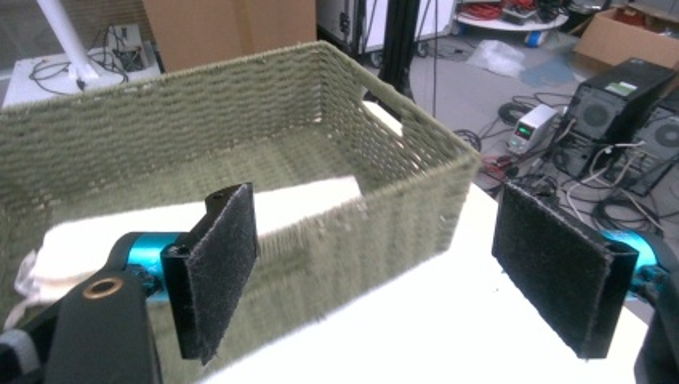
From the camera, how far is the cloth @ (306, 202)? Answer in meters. 0.357 meters
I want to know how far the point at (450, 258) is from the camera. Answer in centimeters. 34.5 centimeters
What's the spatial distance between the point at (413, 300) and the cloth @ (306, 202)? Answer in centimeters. 14.0 centimeters
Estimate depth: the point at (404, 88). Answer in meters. 1.322 meters
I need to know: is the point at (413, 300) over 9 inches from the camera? yes
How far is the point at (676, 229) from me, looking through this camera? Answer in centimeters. 125.0 centimeters
